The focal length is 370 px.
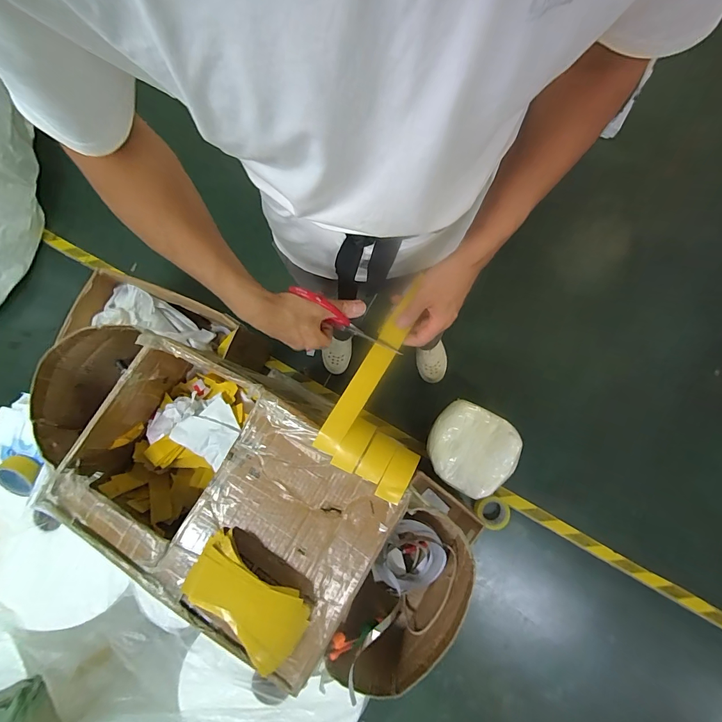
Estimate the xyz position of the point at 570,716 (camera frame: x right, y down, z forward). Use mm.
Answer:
(686, 1163, 1221)

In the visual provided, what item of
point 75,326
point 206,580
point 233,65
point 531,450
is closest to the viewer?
point 233,65

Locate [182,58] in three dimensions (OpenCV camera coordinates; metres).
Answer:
(-0.103, -0.174, 0.215)

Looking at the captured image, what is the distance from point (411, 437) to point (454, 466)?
0.215m

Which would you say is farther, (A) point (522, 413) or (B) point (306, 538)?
(A) point (522, 413)

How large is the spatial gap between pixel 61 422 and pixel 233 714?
0.701 metres

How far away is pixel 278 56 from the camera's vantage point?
0.679 feet

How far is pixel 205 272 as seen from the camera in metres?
0.431

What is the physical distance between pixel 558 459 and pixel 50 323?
2013mm

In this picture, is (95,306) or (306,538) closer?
(306,538)

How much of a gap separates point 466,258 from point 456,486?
87.0 centimetres

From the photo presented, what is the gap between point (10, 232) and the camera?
1.357 m

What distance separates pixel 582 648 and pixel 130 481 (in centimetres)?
149.3

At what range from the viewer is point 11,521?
0.856 meters

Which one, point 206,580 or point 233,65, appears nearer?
point 233,65

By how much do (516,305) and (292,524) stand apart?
138.4cm

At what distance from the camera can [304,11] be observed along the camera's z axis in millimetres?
184

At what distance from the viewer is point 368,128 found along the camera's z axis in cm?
25.8

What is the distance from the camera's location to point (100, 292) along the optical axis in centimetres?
118.8

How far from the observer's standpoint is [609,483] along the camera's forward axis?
141.8 cm

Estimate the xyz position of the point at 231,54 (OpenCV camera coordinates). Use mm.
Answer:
(-73, -172, 209)

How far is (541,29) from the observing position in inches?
8.16

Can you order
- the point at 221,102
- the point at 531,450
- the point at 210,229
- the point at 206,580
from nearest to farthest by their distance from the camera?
1. the point at 221,102
2. the point at 210,229
3. the point at 206,580
4. the point at 531,450
